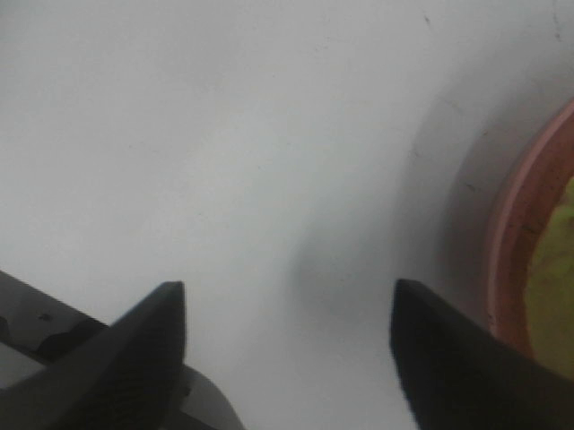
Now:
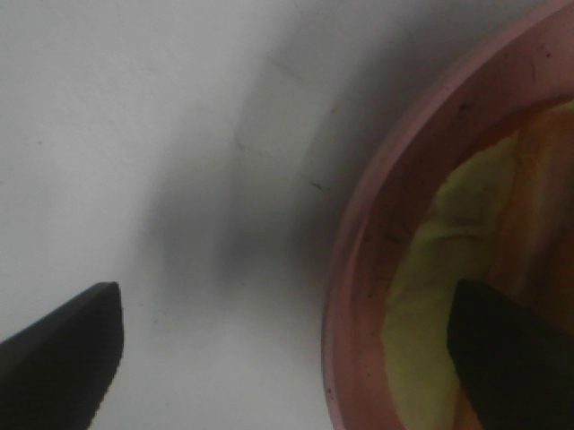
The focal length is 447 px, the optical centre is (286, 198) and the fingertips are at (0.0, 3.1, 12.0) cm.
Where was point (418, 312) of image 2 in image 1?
[553, 277]
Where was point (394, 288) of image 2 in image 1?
[534, 258]
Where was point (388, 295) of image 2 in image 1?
[530, 264]
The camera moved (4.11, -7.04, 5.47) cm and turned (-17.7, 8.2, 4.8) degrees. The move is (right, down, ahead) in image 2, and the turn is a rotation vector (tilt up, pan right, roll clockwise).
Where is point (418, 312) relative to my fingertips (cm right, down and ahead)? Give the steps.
In image 1: (553, 277)
Lens distortion: small
With the camera's turn undone = (553, 277) rotated by (17.7, -8.2, -4.8) degrees = (472, 118)
Shift in y = 118 - 312 = -194 px
Pixels from centre = 118 - 198 = -80 px
Depth = (focal length * move down - pixels from centre * move ahead) / shift = (447 * (-7.04) - (-80) * 5.47) / (-194) = (-3146.88 - (-437.6)) / (-194) = -2709.28 / (-194) = 14.0 cm
Right of the camera = (x - centre x) * depth / focal length = (418 - 286) * 14.0 / 447 = 4.1 cm
Down from the camera = (y - centre y) * depth / focal length = (312 - 198) * 14.0 / 447 = 3.6 cm
Offset = (right, down, depth) - fingertips = (4.1, 3.6, 14.0) - (0.0, 3.1, 12.0) = (4.1, 0.5, 2.0) cm
Between the fingers? no
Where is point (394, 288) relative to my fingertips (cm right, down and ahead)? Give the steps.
In image 1: (534, 258)
Lens distortion: small
With the camera's turn undone = (534, 258) rotated by (17.7, -8.2, -4.8) degrees = (457, 102)
Shift in y = 102 - 288 = -186 px
Pixels from centre = 102 - 198 = -96 px
Depth = (focal length * move down - pixels from centre * move ahead) / shift = (447 * (-7.04) - (-96) * 5.47) / (-186) = (-3146.88 - (-525.12)) / (-186) = -2621.76 / (-186) = 14.1 cm
Right of the camera = (x - centre x) * depth / focal length = (394 - 286) * 14.1 / 447 = 3.4 cm
Down from the camera = (y - centre y) * depth / focal length = (288 - 198) * 14.1 / 447 = 2.8 cm
Offset = (right, down, depth) - fingertips = (3.4, 2.8, 14.1) - (0.0, 3.1, 12.0) = (3.4, -0.3, 2.1) cm
Between the fingers? no
